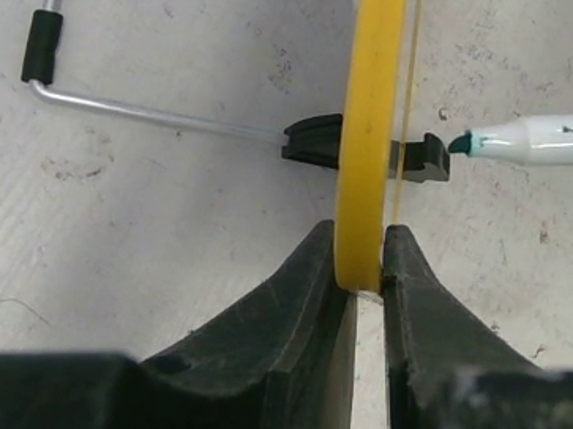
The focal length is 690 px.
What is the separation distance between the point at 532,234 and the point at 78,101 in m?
0.216

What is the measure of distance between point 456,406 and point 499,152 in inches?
2.88

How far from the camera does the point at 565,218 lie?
1.110 ft

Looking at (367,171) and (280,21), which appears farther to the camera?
(280,21)

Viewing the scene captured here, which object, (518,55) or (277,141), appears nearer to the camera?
(277,141)

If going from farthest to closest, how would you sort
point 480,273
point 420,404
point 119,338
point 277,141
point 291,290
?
point 480,273, point 277,141, point 119,338, point 291,290, point 420,404

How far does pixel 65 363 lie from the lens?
0.037 metres

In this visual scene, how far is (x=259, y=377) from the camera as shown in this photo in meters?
0.070

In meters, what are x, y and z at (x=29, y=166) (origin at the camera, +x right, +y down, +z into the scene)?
(-0.090, -0.018, 0.259)

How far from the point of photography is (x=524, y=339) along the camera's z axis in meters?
0.324

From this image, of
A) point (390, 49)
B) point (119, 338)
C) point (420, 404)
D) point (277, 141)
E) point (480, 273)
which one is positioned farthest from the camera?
point (480, 273)

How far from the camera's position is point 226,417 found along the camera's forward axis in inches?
1.83

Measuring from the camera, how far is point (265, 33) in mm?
291

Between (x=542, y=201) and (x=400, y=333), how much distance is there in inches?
10.80

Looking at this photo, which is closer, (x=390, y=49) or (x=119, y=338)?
(x=390, y=49)

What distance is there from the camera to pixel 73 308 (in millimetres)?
260

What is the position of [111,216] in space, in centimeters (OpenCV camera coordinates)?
(-6.4, 0.0, 26.7)

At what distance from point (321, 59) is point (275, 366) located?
24.0cm

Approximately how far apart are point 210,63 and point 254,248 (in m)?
0.077

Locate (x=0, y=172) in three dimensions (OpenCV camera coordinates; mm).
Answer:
(-99, -15, 256)

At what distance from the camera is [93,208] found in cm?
26.5

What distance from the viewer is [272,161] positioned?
28.8 cm

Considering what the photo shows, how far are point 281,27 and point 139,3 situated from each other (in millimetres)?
59
